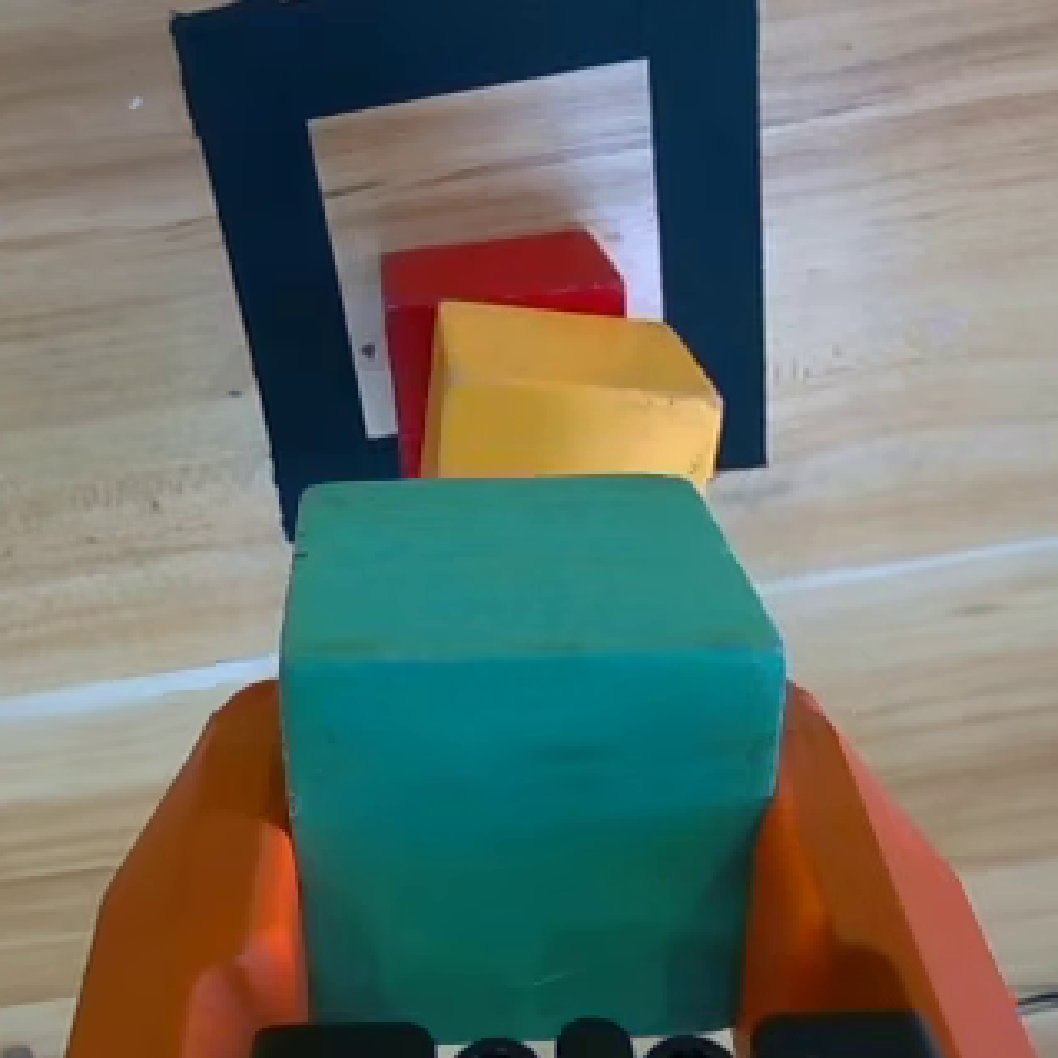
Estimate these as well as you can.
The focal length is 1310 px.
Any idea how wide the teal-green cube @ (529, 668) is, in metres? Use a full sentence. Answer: The span of the teal-green cube @ (529, 668) from edge to edge is 0.042 m.
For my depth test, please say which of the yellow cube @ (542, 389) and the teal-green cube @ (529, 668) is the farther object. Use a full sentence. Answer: For the yellow cube @ (542, 389) versus the teal-green cube @ (529, 668), the deeper object is the yellow cube.
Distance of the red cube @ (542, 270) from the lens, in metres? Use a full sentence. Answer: The range from the camera to the red cube @ (542, 270) is 0.227 m.
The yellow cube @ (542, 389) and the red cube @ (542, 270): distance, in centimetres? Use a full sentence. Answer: As the crow flies, the yellow cube @ (542, 389) to the red cube @ (542, 270) is 5.7 cm.
